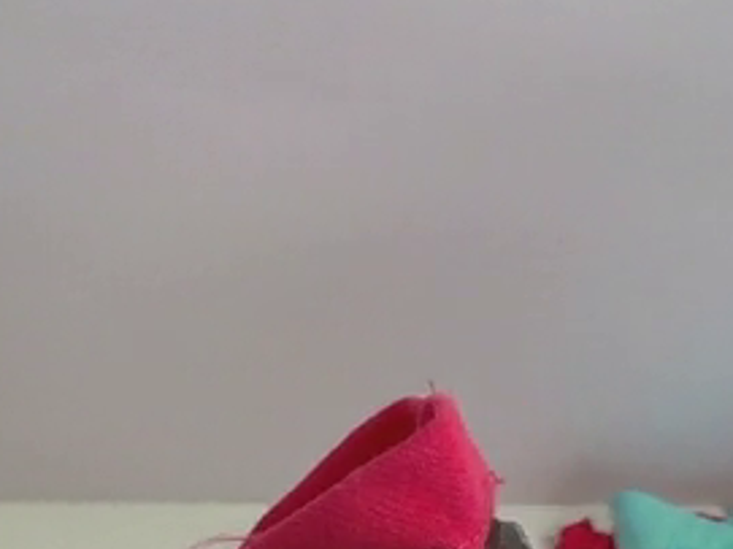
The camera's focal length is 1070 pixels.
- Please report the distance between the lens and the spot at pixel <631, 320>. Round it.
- 30 inches or so.
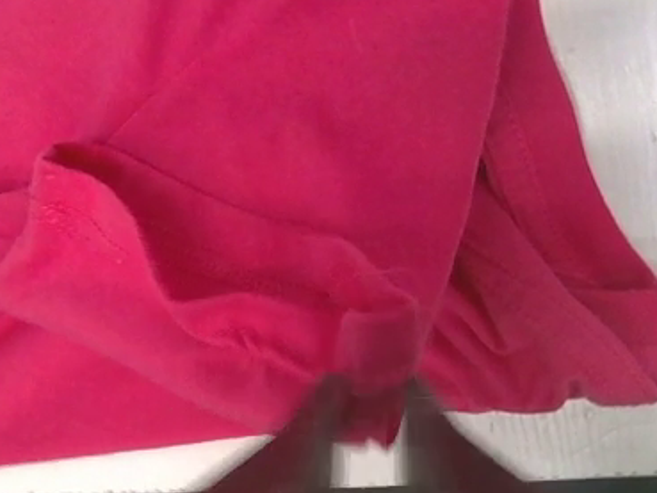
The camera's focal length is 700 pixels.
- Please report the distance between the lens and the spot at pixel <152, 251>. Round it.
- 9 inches or so.
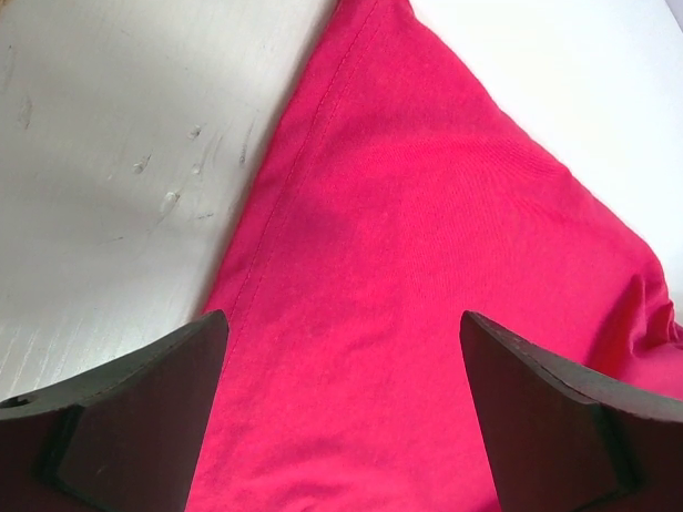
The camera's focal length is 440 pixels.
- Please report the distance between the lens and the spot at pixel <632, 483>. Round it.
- 2 inches or so.
